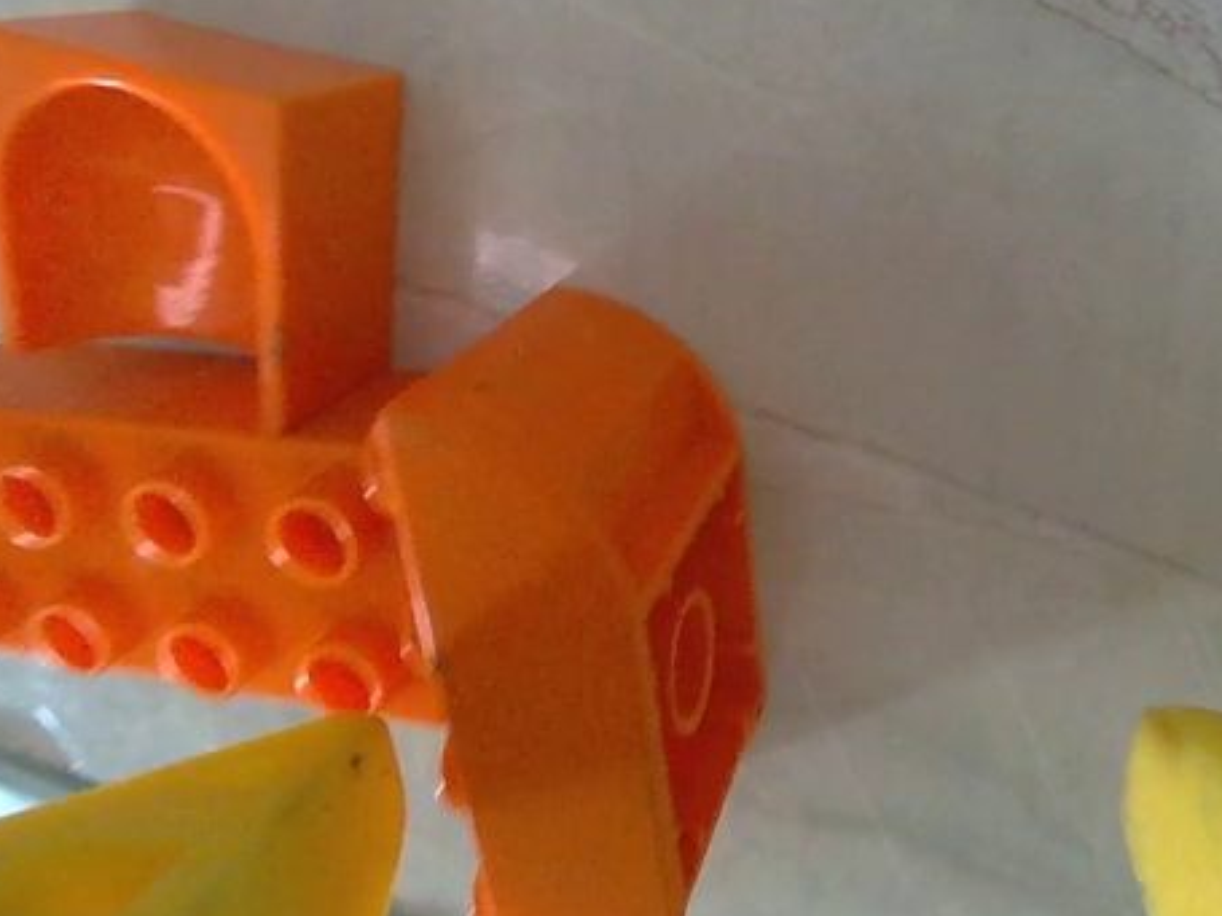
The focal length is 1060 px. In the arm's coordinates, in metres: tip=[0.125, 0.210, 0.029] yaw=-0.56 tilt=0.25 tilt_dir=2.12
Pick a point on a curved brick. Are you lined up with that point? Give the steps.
Curved brick: pixel (581, 608)
Going straight down, the gripper lands at: (804, 627)
Gap right in the picture ~ -0.011 m
Gap up in the picture ~ 0.020 m
Picture right, in the arm's axes = (cos(yaw), sin(yaw)) = (cos(-0.56), sin(-0.56)) = (0.847, -0.531)
Picture up, in the arm's axes = (-sin(yaw), cos(yaw)) = (0.531, 0.847)
Move = gap right * picture right + gap up * picture up = -0.011 * (0.847, -0.531) + 0.020 * (0.531, 0.847) = (0.001, 0.023) m
New position = tip + move = (0.125, 0.210) + (0.001, 0.023) = (0.126, 0.233) m
Length of the move = sqrt(0.001**2 + 0.023**2) = 0.023 m
Lined up (within 0.02 m)? 0.023 >= 0.02, so no
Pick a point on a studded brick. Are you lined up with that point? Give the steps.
Studded brick: pixel (138, 568)
Going straight down, the gripper lands at: (804, 627)
Gap right in the picture ~ -0.066 m
Gap up in the picture ~ 0.009 m
Picture right, in the arm's axes = (cos(yaw), sin(yaw)) = (cos(-0.56), sin(-0.56)) = (0.847, -0.531)
Picture up, in the arm's axes = (-sin(yaw), cos(yaw)) = (0.531, 0.847)
Move = gap right * picture right + gap up * picture up = -0.066 * (0.847, -0.531) + 0.009 * (0.531, 0.847) = (-0.051, 0.043) m
New position = tip + move = (0.125, 0.210) + (-0.051, 0.043) = (0.074, 0.253) m
Length of the move = sqrt((-0.051)**2 + 0.043**2) = 0.067 m
Lined up (within 0.02 m)? 0.067 >= 0.02, so no
